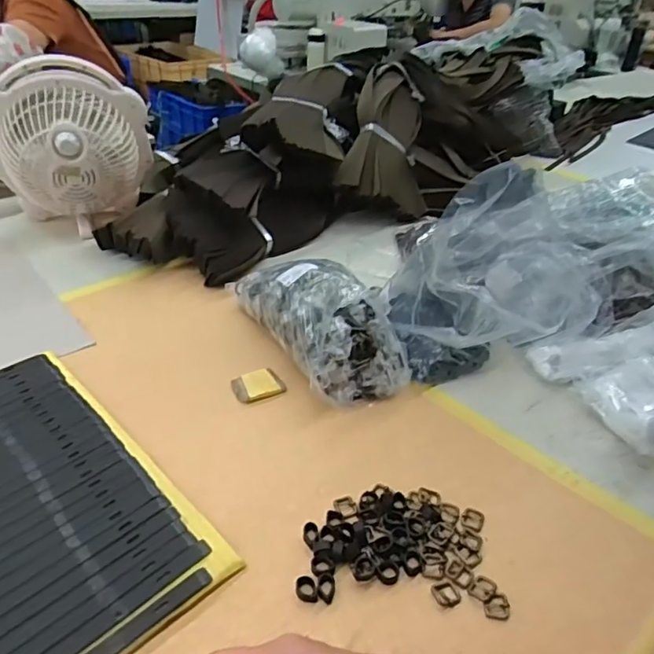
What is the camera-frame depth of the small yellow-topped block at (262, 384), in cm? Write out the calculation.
Opposite edges: (233, 393), (280, 379)
Actual span across the line of sight ~ 5.9 cm
Span in the image = sqrt((280 - 233)**2 + (393 - 379)**2) = 49 px
Focal length ~ 550 px
Depth = focal length * actual span / span in the image = 550 * 5.9 / 49 = 66.2 cm
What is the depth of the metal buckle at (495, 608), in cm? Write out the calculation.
Opposite edges: (496, 593), (496, 620)
Actual span across the line of sight ~ 2.2 cm
Span in the image = 620 - 593 = 27 px
Depth = focal length * actual span / span in the image = 550 * 2.2 / 27 = 44.8 cm
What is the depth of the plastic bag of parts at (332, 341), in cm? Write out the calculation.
Opposite edges: (274, 265), (393, 395)
Actual span across the line of sight ~ 22.8 cm
Span in the image = sqrt((393 - 274)**2 + (395 - 265)**2) = 176 px
Depth = focal length * actual span / span in the image = 550 * 22.8 / 176 = 71.2 cm
